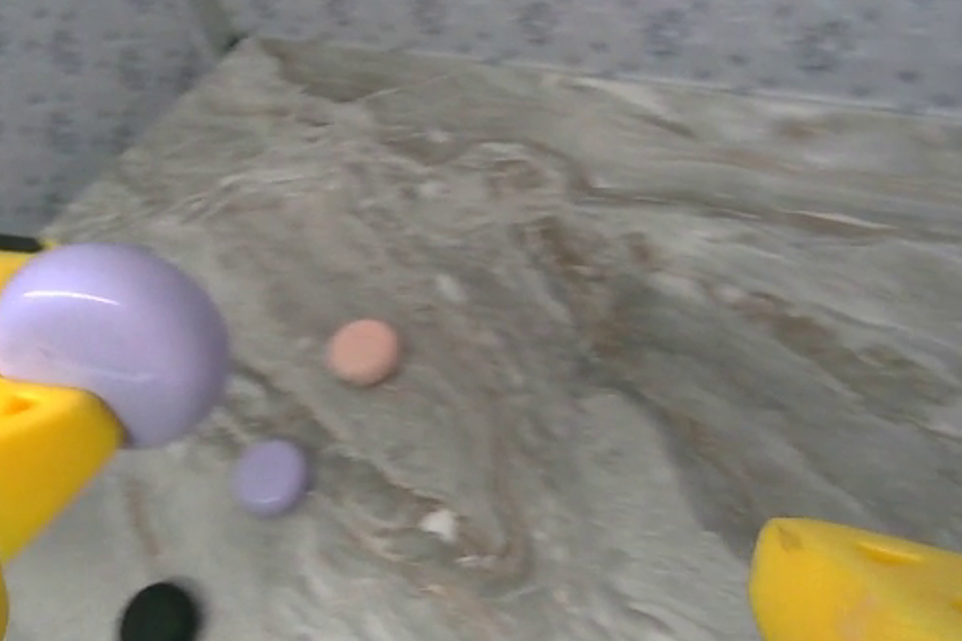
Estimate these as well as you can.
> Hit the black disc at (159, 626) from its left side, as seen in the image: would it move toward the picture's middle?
yes
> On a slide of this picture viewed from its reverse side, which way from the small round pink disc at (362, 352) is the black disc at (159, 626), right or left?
right
